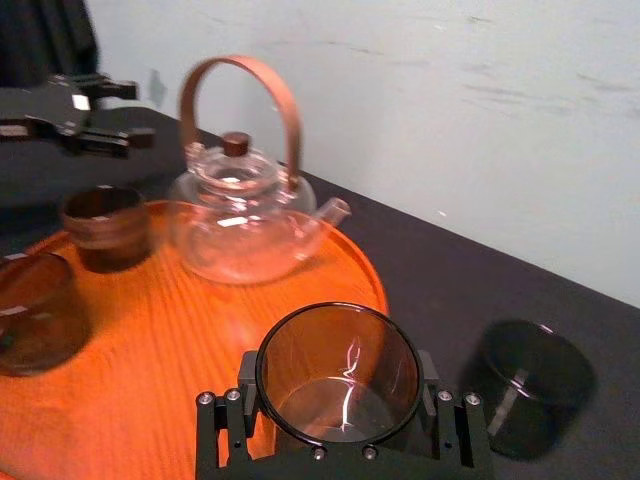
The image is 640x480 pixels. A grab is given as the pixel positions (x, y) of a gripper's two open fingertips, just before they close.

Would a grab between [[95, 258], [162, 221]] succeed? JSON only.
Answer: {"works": false, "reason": "blocked"}

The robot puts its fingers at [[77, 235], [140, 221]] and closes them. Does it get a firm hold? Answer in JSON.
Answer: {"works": false, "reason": "too_narrow"}

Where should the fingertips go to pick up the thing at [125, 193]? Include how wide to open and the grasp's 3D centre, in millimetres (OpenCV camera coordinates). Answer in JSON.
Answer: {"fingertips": [[55, 239], [159, 219]], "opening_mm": 90, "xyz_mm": [-203, -17, 374]}

